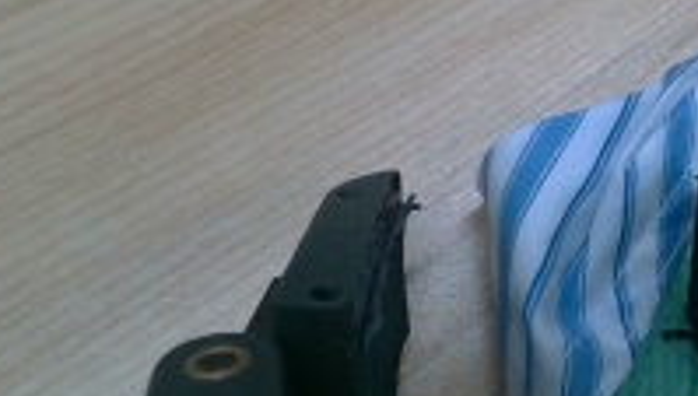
Range to the spot at pixel x=303, y=33? Answer in a sentence.
=> Looking through the camera, the spot at pixel x=303, y=33 is about 132 mm away.
What's the depth of the spot at pixel x=205, y=68 in this frame? Answer in a sentence.
=> Judging by eye, the spot at pixel x=205, y=68 is 131 mm from the camera.
So how far away from us is the spot at pixel x=71, y=275 in this picture? Answer in a sentence.
=> The spot at pixel x=71, y=275 sits 122 mm from the camera.
Using depth, how far is the spot at pixel x=373, y=1 from the spot at pixel x=205, y=68? Answer in a sentence.
=> The distance from the spot at pixel x=373, y=1 to the spot at pixel x=205, y=68 is 30 mm.
Find the distance between the spot at pixel x=212, y=268 and the camera. Answer in a sentence.
=> Along the camera's viewing axis, the spot at pixel x=212, y=268 is 121 mm out.
For this image, determine the depth of the spot at pixel x=373, y=1. Answer in a sentence.
=> The spot at pixel x=373, y=1 is at a depth of 133 mm.
Distance of the spot at pixel x=124, y=387 from the lens? Answer in a sentence.
=> The spot at pixel x=124, y=387 lies at roughly 116 mm from the camera.
Could you estimate how far the spot at pixel x=159, y=183 is from the camera? Answer in a sentence.
=> From the viewpoint of this photo, the spot at pixel x=159, y=183 is 126 mm away.
